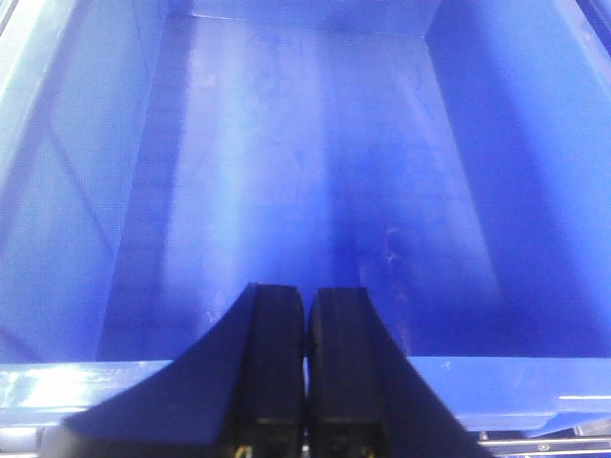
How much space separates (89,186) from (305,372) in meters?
0.26

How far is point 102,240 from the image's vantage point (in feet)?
1.08

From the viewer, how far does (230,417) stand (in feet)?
0.21

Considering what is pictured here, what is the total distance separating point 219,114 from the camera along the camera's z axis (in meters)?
0.46

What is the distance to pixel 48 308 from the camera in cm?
24.5

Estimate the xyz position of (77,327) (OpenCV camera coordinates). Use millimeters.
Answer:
(-132, 73, 289)

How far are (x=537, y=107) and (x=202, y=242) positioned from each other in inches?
10.92

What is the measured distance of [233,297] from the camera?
0.36 m

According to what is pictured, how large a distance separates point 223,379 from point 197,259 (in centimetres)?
30.5

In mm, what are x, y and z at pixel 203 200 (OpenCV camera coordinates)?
(-78, -7, 403)

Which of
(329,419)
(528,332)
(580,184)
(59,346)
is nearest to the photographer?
(329,419)

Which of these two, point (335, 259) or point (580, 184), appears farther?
point (335, 259)

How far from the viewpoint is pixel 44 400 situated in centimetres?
15.8

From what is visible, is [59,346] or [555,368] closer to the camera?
[555,368]

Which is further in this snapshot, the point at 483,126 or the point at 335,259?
the point at 483,126

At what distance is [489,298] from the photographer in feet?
1.27

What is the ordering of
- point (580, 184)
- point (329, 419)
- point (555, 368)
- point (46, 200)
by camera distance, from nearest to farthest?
point (329, 419), point (555, 368), point (46, 200), point (580, 184)

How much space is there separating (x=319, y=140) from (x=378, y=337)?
0.38 metres

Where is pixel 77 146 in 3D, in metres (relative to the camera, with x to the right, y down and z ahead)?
(-0.128, -0.037, 0.278)

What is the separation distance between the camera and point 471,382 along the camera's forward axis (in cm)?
18.1

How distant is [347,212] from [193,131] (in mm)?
164

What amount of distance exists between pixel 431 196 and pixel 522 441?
209 millimetres

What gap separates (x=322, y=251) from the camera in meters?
0.39
